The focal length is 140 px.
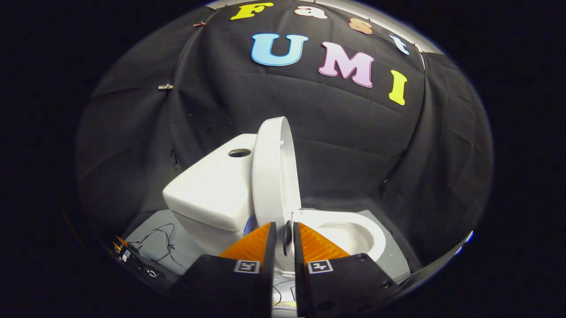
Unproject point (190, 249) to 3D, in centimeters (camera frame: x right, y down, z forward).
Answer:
(-48.3, 48.9, 48.2)

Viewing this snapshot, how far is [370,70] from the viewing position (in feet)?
1.946

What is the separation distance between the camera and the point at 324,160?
0.889 meters

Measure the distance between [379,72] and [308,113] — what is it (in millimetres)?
624

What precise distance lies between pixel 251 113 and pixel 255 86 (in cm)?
17.7

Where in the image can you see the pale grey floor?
(150, 238)

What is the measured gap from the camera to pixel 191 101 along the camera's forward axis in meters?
0.684

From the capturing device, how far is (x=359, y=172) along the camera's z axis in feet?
3.126

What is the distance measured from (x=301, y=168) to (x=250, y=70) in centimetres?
74.8

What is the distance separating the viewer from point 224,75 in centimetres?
61.6

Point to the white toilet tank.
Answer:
[212,190]

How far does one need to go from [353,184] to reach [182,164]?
4.236ft

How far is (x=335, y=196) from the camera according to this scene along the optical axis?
3.500ft

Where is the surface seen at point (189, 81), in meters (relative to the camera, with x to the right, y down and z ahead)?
(-0.611, -0.605, 0.605)

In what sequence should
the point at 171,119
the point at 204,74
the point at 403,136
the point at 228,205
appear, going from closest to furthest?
the point at 228,205
the point at 204,74
the point at 171,119
the point at 403,136

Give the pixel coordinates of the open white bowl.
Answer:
[354, 234]

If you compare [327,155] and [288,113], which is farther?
[327,155]

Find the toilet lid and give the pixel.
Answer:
[274,172]

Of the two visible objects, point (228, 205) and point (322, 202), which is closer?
point (228, 205)

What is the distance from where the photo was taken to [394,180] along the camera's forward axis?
98.7 centimetres

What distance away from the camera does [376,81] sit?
2.073 ft
